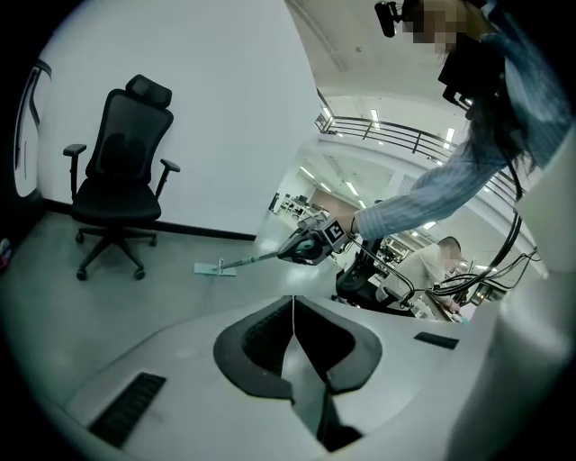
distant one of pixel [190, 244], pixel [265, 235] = pixel [265, 235]
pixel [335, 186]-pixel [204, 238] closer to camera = pixel [204, 238]
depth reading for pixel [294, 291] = 5 feet
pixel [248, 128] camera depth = 4 feet
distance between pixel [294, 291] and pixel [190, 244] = 4 feet
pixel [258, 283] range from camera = 4 feet
